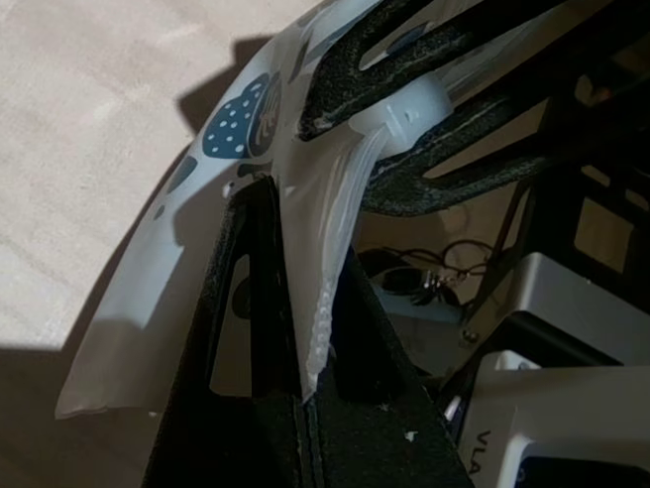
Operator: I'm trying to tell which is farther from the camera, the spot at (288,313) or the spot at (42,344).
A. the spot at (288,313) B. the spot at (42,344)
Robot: B
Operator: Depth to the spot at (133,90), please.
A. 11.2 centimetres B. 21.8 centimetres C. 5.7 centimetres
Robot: B
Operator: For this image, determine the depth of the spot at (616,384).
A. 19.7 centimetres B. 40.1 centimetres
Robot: B
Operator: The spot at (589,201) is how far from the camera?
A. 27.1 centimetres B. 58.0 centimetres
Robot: B
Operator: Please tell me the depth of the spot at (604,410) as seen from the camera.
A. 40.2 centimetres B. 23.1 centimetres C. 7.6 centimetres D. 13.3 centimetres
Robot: A
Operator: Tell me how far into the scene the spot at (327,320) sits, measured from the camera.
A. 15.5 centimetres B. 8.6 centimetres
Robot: B
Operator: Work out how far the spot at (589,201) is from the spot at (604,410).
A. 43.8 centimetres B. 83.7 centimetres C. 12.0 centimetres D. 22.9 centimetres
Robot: D
